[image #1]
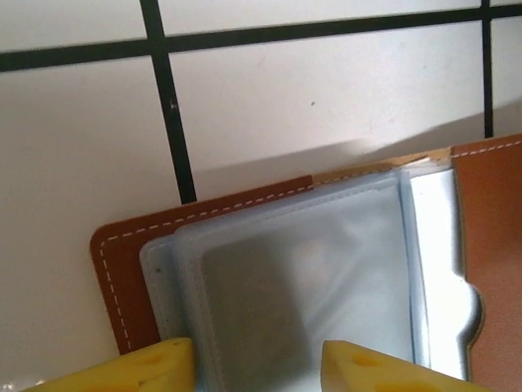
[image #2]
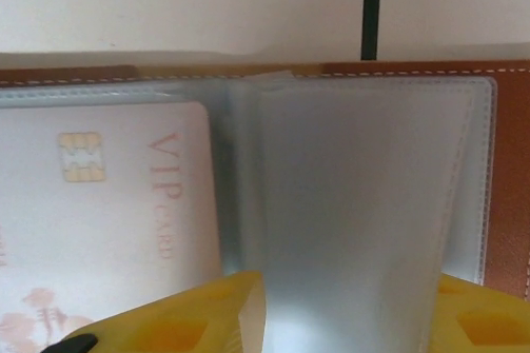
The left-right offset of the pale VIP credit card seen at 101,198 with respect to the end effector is 5.3 cm to the left.
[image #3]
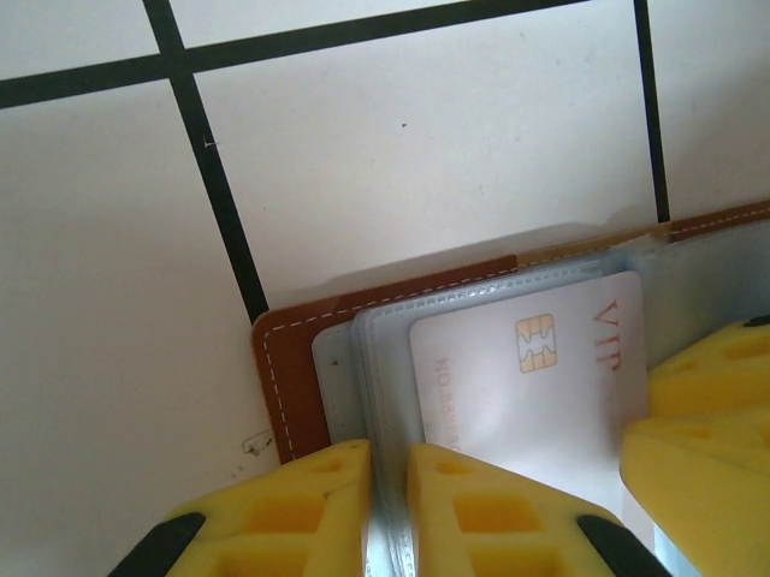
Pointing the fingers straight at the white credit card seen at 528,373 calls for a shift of 2.9 cm to the right and 1.3 cm up.
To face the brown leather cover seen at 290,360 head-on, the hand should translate 1.9 cm to the left and 2.0 cm up.
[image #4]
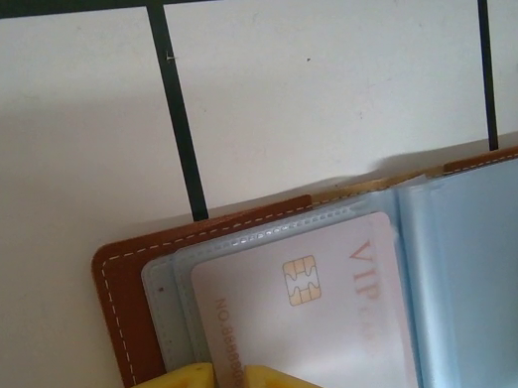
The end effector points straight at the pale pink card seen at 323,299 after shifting 2.4 cm to the right and 1.6 cm up.
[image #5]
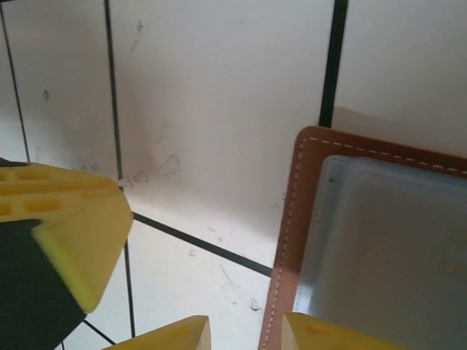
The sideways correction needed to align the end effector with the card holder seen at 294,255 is 1.5 cm to the right.
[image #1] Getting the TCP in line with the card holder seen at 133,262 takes 2.9 cm to the left and 2.2 cm up.
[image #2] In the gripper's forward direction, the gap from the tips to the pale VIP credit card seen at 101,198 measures 1.1 cm.
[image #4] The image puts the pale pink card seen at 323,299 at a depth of 9.8 cm.
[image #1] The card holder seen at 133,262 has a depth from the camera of 9.1 cm.
